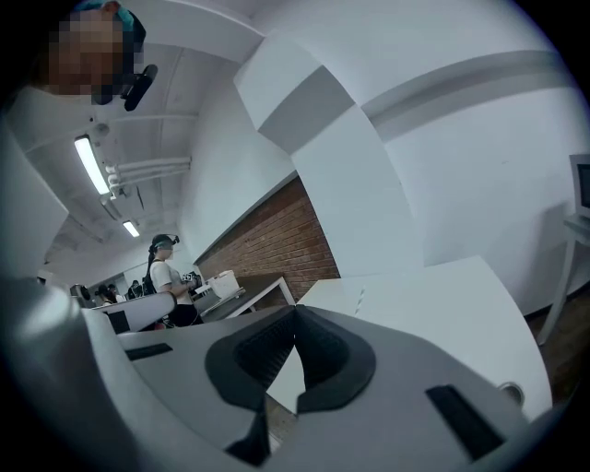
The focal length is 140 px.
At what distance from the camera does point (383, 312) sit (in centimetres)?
37.7

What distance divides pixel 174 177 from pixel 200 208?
1289mm

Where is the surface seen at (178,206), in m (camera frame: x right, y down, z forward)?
(-3.365, -0.770, 3.238)

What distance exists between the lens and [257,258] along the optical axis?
153.1 cm

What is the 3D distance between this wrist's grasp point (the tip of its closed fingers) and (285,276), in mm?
1260

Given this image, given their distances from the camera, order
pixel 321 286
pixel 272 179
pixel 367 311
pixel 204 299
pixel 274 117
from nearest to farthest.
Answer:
pixel 367 311, pixel 274 117, pixel 321 286, pixel 272 179, pixel 204 299

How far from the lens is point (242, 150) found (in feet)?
3.159

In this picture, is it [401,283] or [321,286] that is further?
[321,286]

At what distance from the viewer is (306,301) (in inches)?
24.98

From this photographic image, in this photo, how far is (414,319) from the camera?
28.7 centimetres

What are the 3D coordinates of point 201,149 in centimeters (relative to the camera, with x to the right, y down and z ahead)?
(-122.0, -108.5, 142.5)

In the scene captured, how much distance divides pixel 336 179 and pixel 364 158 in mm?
146

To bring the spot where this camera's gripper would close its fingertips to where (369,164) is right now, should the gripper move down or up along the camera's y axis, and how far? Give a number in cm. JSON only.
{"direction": "up", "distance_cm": 32.6}

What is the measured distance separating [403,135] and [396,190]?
323mm

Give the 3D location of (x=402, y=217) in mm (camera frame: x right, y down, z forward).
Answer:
(410, -65, 458)

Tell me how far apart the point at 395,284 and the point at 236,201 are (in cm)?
130.4

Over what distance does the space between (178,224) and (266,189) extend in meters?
4.871

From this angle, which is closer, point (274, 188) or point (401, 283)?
point (401, 283)

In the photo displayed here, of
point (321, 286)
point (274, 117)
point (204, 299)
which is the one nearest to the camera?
point (274, 117)

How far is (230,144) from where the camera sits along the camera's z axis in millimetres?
1041

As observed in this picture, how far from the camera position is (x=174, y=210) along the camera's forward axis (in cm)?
330.1

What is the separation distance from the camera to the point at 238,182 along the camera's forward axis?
3.632 feet

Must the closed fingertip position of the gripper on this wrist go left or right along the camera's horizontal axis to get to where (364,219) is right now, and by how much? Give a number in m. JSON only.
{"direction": "right", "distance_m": 0.299}

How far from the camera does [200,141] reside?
4.588ft

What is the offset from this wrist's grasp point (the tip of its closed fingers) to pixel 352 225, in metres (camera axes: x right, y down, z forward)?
(0.261, -0.091, 0.490)

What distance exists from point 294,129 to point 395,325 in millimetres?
838

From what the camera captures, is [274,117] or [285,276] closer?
[274,117]
